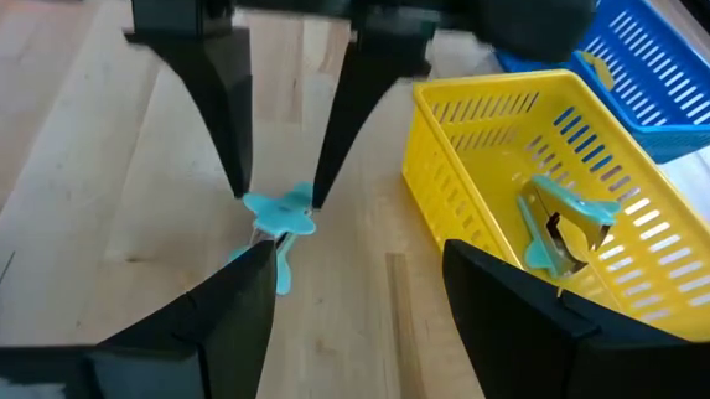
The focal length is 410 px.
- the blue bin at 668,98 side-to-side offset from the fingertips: 23.1 cm to the right
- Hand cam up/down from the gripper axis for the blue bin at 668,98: Up
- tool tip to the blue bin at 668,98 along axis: 19.7 cm
